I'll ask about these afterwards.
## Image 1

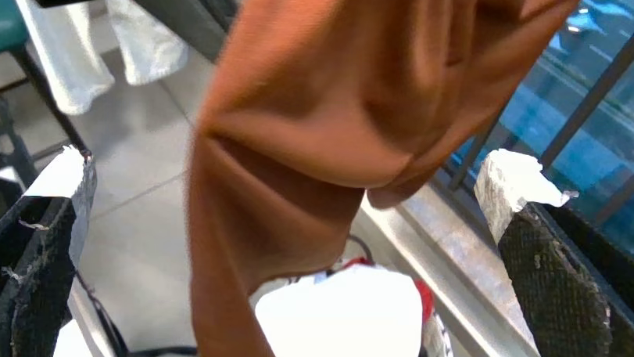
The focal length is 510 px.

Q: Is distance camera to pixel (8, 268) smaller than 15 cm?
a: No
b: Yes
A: b
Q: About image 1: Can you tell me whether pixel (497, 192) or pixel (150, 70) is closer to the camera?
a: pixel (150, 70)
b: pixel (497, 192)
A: b
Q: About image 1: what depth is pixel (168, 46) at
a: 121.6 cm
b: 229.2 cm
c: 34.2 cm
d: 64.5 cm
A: a
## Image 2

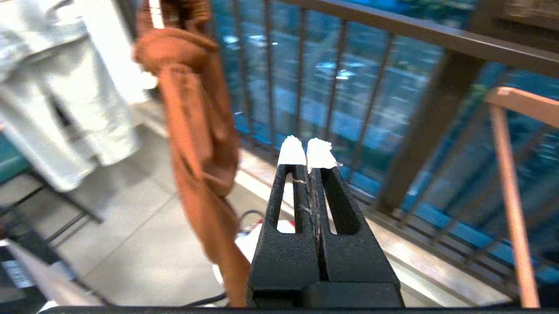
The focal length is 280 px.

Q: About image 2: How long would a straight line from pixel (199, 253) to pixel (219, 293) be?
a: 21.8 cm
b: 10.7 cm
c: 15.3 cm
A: a
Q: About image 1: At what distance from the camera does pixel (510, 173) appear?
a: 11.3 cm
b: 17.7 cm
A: a
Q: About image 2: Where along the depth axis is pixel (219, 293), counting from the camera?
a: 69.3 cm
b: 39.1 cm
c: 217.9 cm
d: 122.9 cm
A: d
